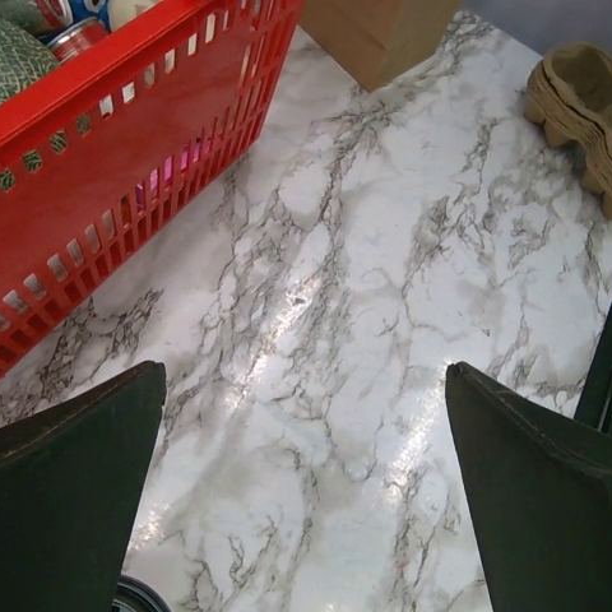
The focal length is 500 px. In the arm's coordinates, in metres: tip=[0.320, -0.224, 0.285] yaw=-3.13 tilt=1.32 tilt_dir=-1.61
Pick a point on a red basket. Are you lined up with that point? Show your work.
Red basket: pixel (3, 268)
Going straight down, the gripper lands at: (252, 479)
Gap right in the picture ~ -0.148 m
Gap up in the picture ~ 0.090 m
Picture right, in the arm's axes = (cos(yaw), sin(yaw)) = (cos(-3.13), sin(-3.13)) = (-1.000, -0.012)
Picture up, in the arm's axes = (-sin(yaw), cos(yaw)) = (0.012, -1.000)
Move = gap right * picture right + gap up * picture up = -0.148 * (-1.000, -0.012) + 0.090 * (0.012, -1.000) = (0.149, -0.088) m
New position = tip + move = (0.320, -0.224) + (0.149, -0.088) = (0.469, -0.312) m
Length of the move = sqrt(0.149**2 + (-0.088)**2) = 0.173 m
Lined up (within 0.02 m)? 0.173 >= 0.02, so no
